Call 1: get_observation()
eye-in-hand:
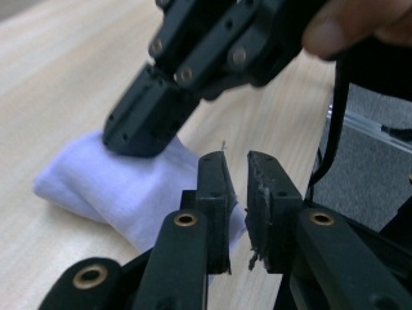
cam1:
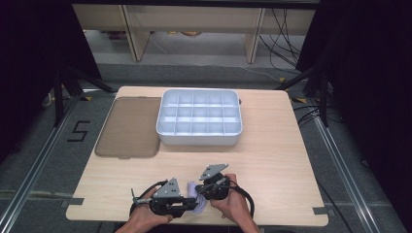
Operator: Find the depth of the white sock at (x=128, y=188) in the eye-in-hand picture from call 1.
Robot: 11.4 centimeters
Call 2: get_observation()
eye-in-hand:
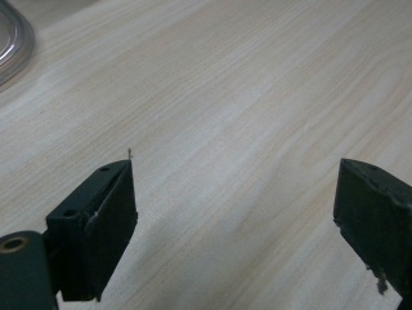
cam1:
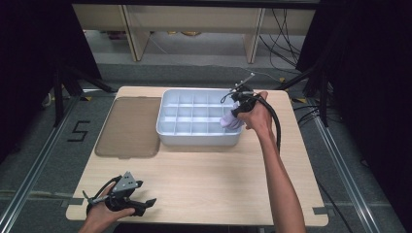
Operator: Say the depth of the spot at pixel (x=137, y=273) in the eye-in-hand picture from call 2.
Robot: 11.5 centimeters
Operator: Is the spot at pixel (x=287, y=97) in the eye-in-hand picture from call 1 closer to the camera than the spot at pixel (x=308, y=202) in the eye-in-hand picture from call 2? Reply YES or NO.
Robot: NO
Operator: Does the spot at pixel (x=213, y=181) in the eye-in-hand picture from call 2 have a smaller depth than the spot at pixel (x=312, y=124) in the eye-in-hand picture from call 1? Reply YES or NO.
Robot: YES
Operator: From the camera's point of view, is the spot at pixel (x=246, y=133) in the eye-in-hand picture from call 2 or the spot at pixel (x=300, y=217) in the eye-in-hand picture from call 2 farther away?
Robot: the spot at pixel (x=246, y=133) in the eye-in-hand picture from call 2
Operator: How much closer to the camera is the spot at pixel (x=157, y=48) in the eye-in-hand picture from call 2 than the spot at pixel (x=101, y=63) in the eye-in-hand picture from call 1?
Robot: 2.8 centimeters
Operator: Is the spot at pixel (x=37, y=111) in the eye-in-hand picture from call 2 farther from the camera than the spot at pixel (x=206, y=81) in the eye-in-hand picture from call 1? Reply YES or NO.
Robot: YES
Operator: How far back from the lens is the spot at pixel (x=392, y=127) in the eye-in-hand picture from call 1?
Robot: 113.2 centimeters
